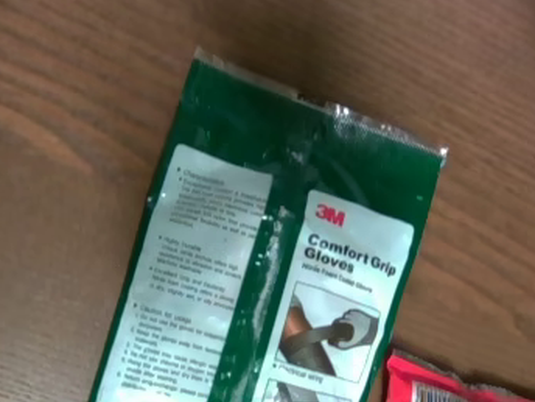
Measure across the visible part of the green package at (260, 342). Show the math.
Real span ≈ 13.1 cm
Edge pixels: (118, 301), (373, 376)
Span in pixels = √((373 - 118)² + (376 - 301)²) = 266 px
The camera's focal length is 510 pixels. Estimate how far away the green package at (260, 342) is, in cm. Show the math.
Distance = focal length · real span / span in pixels = 510 · 13.1 / 266 = 25.1 cm
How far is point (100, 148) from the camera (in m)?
0.246
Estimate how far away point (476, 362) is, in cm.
27.7
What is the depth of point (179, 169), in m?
0.241
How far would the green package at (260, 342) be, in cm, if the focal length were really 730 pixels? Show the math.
Distance = focal length · real span / span in pixels = 730 · 13.1 / 266 = 36.0 cm
